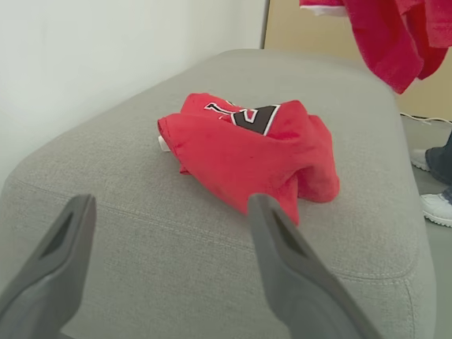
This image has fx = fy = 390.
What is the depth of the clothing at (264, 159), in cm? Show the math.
Actual size ~ 16.9 cm
Edges: (171, 152), (334, 165)
Size in the image = sqrt((334 - 171)**2 + (165 - 152)**2) = 164 px
Distance = focal length * actual size / size in the image = 390 * 16.9 / 164 = 40.2 cm
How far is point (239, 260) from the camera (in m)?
0.40
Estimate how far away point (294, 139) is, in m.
0.38
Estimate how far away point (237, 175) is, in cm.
38.7
